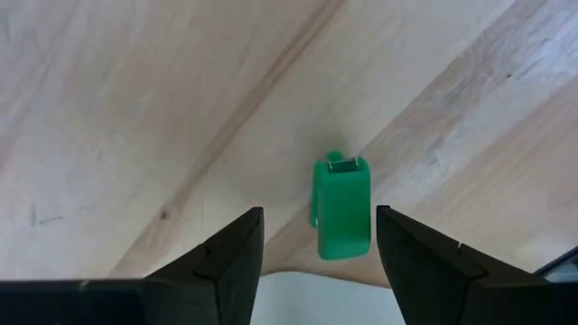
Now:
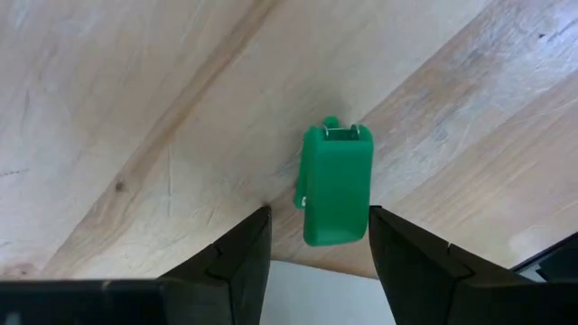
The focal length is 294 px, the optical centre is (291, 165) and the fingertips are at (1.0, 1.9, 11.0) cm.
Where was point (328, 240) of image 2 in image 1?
[340, 255]
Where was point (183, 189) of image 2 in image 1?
[215, 214]
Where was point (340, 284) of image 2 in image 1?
[355, 293]
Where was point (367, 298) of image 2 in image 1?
[380, 305]
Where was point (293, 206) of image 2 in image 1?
[308, 225]
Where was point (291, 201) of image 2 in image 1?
[306, 221]
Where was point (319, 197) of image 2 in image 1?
[327, 219]
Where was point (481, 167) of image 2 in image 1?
[474, 185]
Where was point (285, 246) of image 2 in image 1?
[303, 261]
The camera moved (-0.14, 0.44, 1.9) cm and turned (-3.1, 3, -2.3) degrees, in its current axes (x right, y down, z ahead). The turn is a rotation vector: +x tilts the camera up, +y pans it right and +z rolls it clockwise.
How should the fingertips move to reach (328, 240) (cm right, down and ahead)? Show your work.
Match in image 1: (340, 255)
Lens distortion: small
With the camera's turn undone = (340, 255) rotated by (3.1, -3, 2.3) degrees = (320, 239)
Disparity in x = 320 - 328 = -8 px, too small to triangulate
Depth by eye ≈ 9.0 cm
Right of the camera = (x - centre x) * depth / focal length = (328 - 291) * 9.0 / 294 = 1.1 cm
Down from the camera = (y - centre y) * depth / focal length = (240 - 165) * 9.0 / 294 = 2.3 cm
From the fingertips = (right, down, depth) - fingertips = (1.1, 2.3, 9.0) - (1.0, 1.9, 11.0) = (0.1, 0.4, -2.0) cm
Between the fingers? yes
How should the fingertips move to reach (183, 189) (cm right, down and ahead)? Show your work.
Match in image 1: (215, 214)
Lens distortion: small
With the camera's turn undone = (215, 214) rotated by (3.1, -3, 2.3) degrees = (197, 195)
Disparity in x = 197 - 183 = 14 px
Pixels from centre = 197 - 291 = -94 px
Depth = (focal length * move right - pixels from centre * move ahead) / disparity = (294 * (-0.14) - (-94) * 1.9) / 14 = (-41.16 - (-178.6)) / 14 = 137.44 / 14 = 9.8 cm
Right of the camera = (x - centre x) * depth / focal length = (183 - 291) * 9.8 / 294 = -3.6 cm
Down from the camera = (y - centre y) * depth / focal length = (189 - 165) * 9.8 / 294 = 0.8 cm
From the fingertips = (right, down, depth) - fingertips = (-3.6, 0.8, 9.8) - (1.0, 1.9, 11.0) = (-4.6, -1.1, -1.2) cm
Between the fingers? maybe
